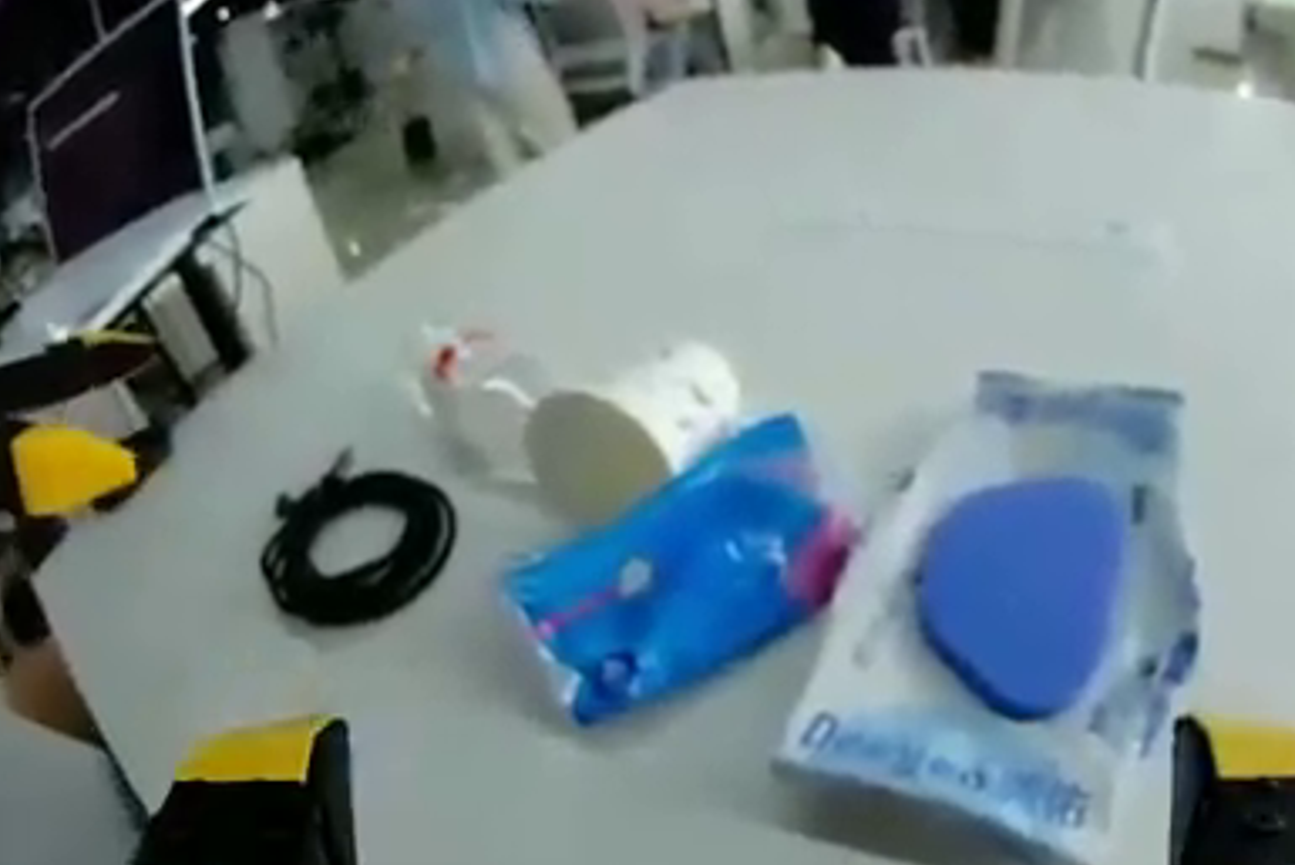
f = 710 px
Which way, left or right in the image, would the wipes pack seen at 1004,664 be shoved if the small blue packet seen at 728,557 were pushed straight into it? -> right
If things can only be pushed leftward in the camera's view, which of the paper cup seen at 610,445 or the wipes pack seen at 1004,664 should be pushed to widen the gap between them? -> the paper cup
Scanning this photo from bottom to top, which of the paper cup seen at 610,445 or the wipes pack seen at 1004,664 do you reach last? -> the paper cup
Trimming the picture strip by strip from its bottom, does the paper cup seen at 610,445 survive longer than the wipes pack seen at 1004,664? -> yes
